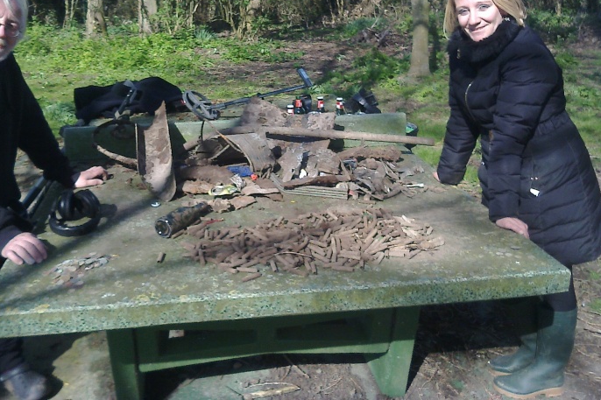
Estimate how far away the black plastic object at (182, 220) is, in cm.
216.6
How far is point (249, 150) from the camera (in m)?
2.717
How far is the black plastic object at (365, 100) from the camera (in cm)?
355.5
